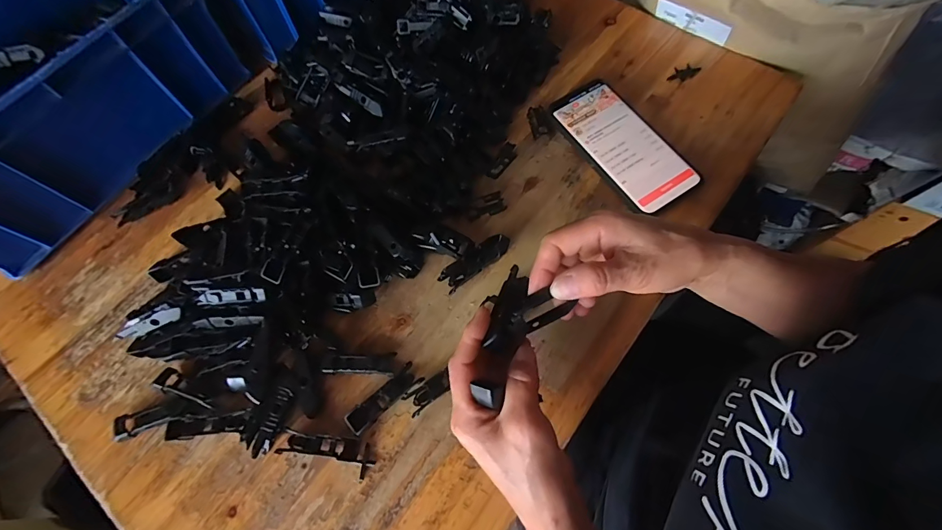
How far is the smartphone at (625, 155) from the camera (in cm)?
41.7
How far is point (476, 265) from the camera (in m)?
0.360
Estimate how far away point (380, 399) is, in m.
0.328
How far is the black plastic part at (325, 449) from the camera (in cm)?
31.8
